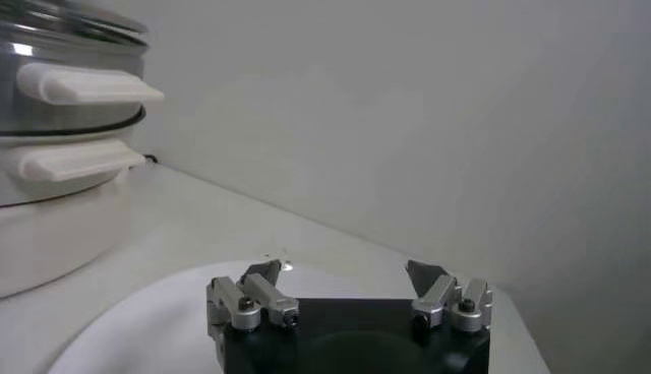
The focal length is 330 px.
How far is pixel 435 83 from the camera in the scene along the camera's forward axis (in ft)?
1.56

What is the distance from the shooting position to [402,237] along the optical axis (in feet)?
1.82

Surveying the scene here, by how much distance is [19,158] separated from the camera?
0.757ft

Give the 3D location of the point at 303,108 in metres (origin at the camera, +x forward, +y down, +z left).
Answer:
(0.533, -0.128, 0.041)

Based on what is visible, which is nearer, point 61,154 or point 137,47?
point 61,154

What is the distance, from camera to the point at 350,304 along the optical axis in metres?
0.16

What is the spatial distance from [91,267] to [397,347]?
1.132ft

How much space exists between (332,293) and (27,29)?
13.81 inches

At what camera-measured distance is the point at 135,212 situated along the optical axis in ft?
1.50

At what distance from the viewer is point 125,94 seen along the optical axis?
0.824ft

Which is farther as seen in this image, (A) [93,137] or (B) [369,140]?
(B) [369,140]

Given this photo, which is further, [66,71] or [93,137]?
[93,137]

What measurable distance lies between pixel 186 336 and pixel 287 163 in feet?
1.08

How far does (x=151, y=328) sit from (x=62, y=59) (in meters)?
0.22

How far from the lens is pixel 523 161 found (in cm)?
47.6

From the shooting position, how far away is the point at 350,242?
55.1 cm

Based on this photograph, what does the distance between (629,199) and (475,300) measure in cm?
46.1

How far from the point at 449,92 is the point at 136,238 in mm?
459

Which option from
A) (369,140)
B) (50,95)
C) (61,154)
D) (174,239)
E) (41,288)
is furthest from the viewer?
(369,140)

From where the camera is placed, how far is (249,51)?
1.743 feet

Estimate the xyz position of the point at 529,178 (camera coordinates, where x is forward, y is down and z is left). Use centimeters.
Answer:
(48.1, -1.5, -29.1)

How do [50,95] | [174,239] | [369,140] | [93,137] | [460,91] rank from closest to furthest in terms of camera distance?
1. [50,95]
2. [93,137]
3. [174,239]
4. [460,91]
5. [369,140]

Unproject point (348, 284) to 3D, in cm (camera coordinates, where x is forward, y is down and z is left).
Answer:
(41.0, 11.8, -2.3)
